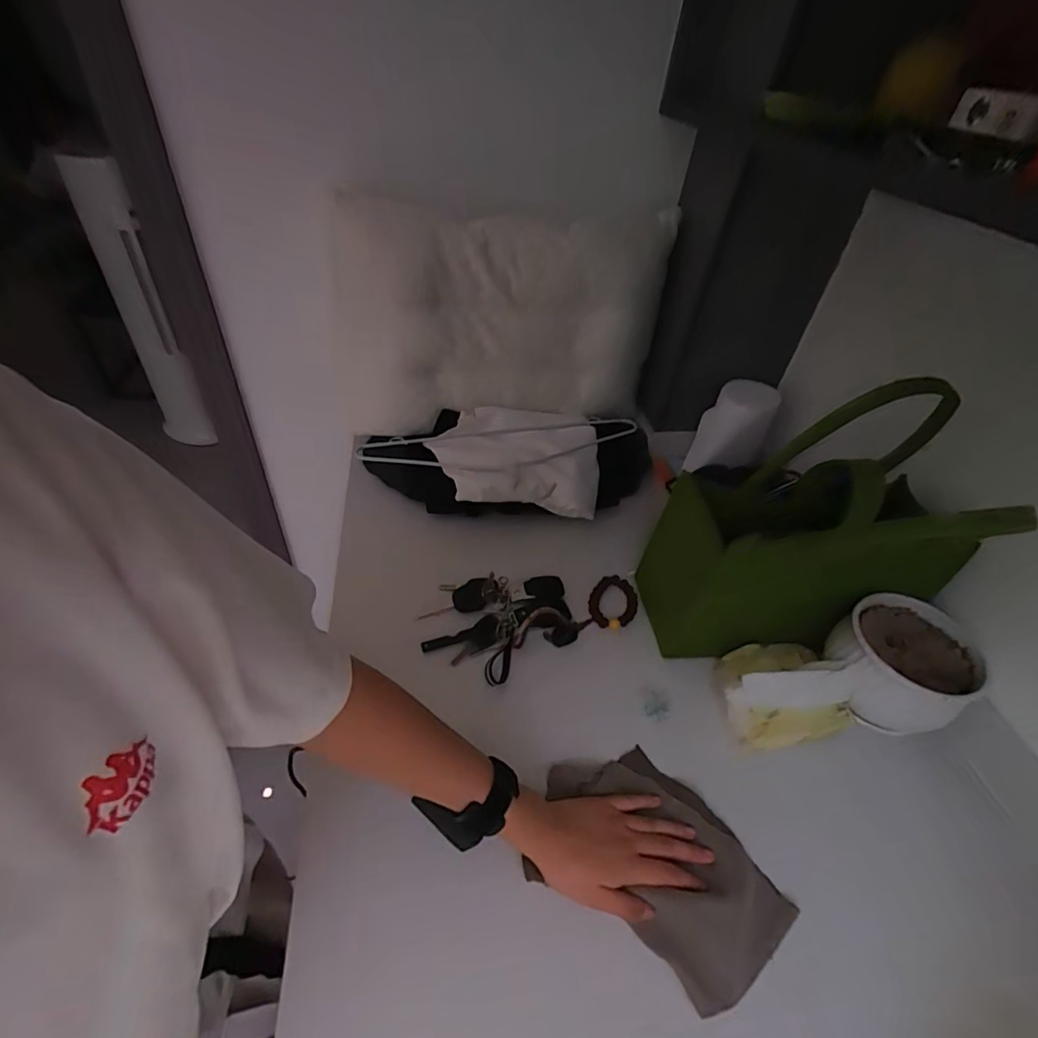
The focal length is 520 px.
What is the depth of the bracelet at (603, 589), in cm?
68.6
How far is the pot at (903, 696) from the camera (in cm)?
57.8
